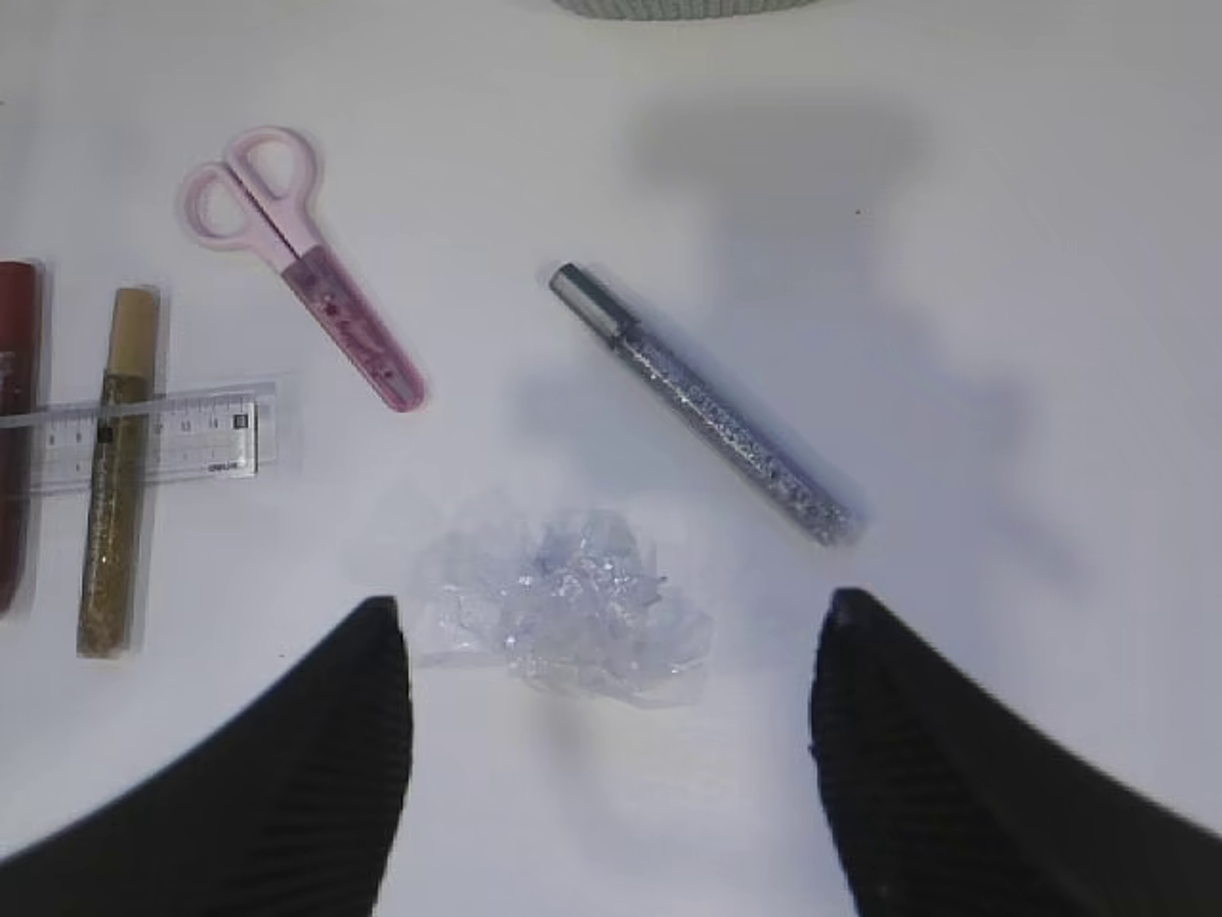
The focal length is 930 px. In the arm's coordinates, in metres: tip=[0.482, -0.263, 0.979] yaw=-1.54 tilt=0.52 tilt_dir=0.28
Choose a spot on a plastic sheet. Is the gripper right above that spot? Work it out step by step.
Plastic sheet: at (564, 606)
Where the gripper would land: (676, 543)
Error right in the picture: about -0.038 m
Error up in the picture: about -0.021 m
Picture right, in the arm's axes = (cos(yaw), sin(yaw)) = (cos(-1.54), sin(-1.54)) = (0.031, -1.000)
Picture up, in the arm's axes = (-sin(yaw), cos(yaw)) = (1.000, 0.031)
Move = error right * picture right + error up * picture up = -0.038 * (0.031, -1.000) + (-0.021) * (1.000, 0.031) = (-0.022, 0.037) m
Goal = tip + move = (0.482, -0.263) + (-0.022, 0.037) = (0.460, -0.226) m
Distance to move = sqrt((-0.022)^2 + 0.037^2) = 0.043 m
Lined up (within 0.02 m)? 0.043 >= 0.02, so no
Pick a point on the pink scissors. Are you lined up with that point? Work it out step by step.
Pink scissors: at (302, 262)
Where the gripper would land: (676, 543)
Error right in the picture: about -0.134 m
Error up in the picture: about 0.100 m
Picture right, in the arm's axes = (cos(yaw), sin(yaw)) = (cos(-1.54), sin(-1.54)) = (0.031, -1.000)
Picture up, in the arm's axes = (-sin(yaw), cos(yaw)) = (1.000, 0.031)
Move = error right * picture right + error up * picture up = -0.134 * (0.031, -1.000) + 0.100 * (1.000, 0.031) = (0.096, 0.137) m
Goal = tip + move = (0.482, -0.263) + (0.096, 0.137) = (0.578, -0.126) m
Distance to move = sqrt(0.096^2 + 0.137^2) = 0.167 m
Lined up (within 0.02 m)? 0.167 >= 0.02, so no
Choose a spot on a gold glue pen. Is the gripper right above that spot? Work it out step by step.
Gold glue pen: at (115, 470)
Where the gripper would land: (676, 543)
Error right in the picture: about -0.195 m
Error up in the picture: about 0.026 m
Picture right, in the arm's axes = (cos(yaw), sin(yaw)) = (cos(-1.54), sin(-1.54)) = (0.031, -1.000)
Picture up, in the arm's axes = (-sin(yaw), cos(yaw)) = (1.000, 0.031)
Move = error right * picture right + error up * picture up = -0.195 * (0.031, -1.000) + 0.026 * (1.000, 0.031) = (0.020, 0.196) m
Goal = tip + move = (0.482, -0.263) + (0.020, 0.196) = (0.502, -0.067) m
Distance to move = sqrt(0.020^2 + 0.196^2) = 0.197 m
Lined up (within 0.02 m)? 0.197 >= 0.02, so no
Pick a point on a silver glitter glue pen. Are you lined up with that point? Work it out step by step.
Silver glitter glue pen: at (705, 404)
Where the gripper would land: (676, 543)
Error right in the picture: about 0.010 m
Error up in the picture: about 0.046 m
Picture right, in the arm's axes = (cos(yaw), sin(yaw)) = (cos(-1.54), sin(-1.54)) = (0.031, -1.000)
Picture up, in the arm's axes = (-sin(yaw), cos(yaw)) = (1.000, 0.031)
Move = error right * picture right + error up * picture up = 0.010 * (0.031, -1.000) + 0.046 * (1.000, 0.031) = (0.046, -0.009) m
Goal = tip + move = (0.482, -0.263) + (0.046, -0.009) = (0.528, -0.272) m
Distance to move = sqrt(0.046^2 + (-0.009)^2) = 0.047 m
Lined up (within 0.02 m)? 0.047 >= 0.02, so no
